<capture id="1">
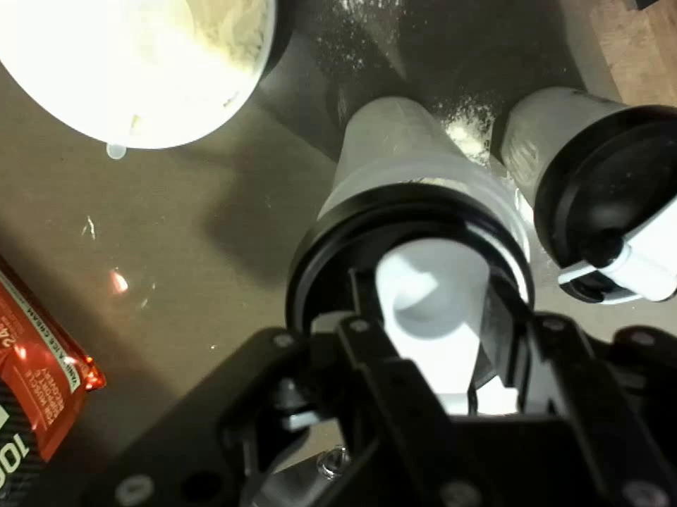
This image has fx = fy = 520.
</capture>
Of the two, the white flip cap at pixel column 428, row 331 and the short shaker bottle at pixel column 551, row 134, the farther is the short shaker bottle.
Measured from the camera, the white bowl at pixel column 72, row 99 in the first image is 304mm away.
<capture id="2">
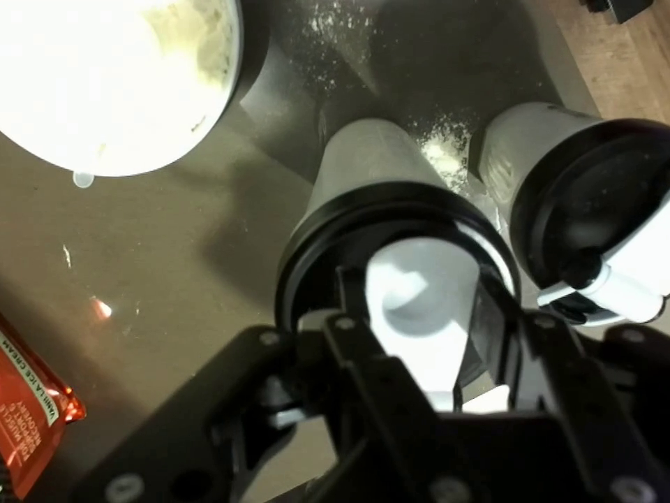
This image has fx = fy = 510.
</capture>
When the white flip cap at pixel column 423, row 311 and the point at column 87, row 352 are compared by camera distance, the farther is the point at column 87, row 352.
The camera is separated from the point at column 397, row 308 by 174mm.
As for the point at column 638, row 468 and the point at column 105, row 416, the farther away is the point at column 105, row 416.
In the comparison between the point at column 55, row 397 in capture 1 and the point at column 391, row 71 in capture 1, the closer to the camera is the point at column 391, row 71 in capture 1.
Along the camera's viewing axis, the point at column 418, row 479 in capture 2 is 71mm out.
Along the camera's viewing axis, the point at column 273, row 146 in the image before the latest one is 382mm out.
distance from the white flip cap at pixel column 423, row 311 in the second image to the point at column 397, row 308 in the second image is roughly 9mm
